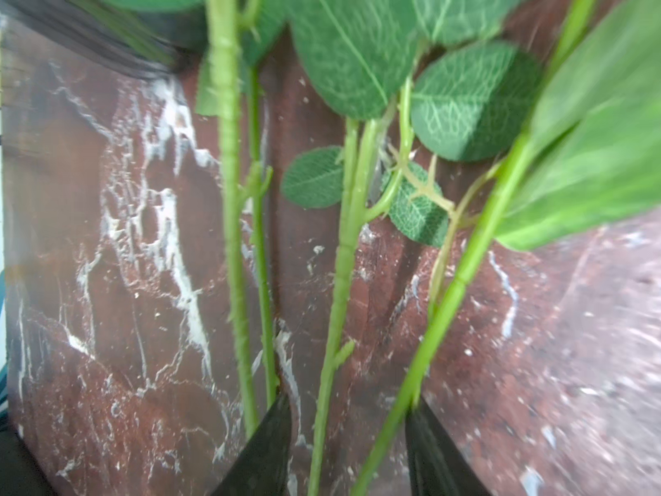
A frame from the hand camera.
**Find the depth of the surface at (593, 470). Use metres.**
0.087

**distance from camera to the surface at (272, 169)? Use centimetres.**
13.9

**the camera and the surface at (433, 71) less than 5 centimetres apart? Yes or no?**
no

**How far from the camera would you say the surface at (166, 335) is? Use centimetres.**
19.5

